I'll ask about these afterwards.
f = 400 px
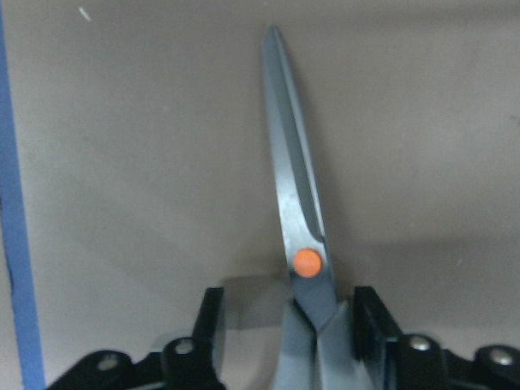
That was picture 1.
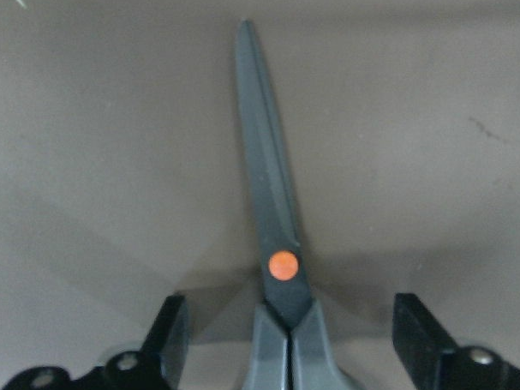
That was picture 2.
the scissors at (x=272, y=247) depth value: 5.5 inches.
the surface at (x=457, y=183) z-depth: 5.6 inches.
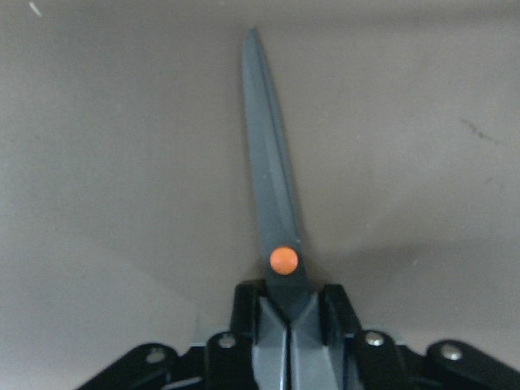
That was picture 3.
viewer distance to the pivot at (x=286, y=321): 5.6 inches.
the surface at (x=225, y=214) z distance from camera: 5.9 inches.
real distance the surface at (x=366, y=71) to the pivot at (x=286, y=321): 3.7 inches.
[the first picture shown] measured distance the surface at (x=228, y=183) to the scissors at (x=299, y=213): 1.2 inches.
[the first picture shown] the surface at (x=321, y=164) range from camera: 5.8 inches.
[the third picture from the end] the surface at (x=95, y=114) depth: 5.8 inches.
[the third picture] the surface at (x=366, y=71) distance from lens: 5.6 inches.
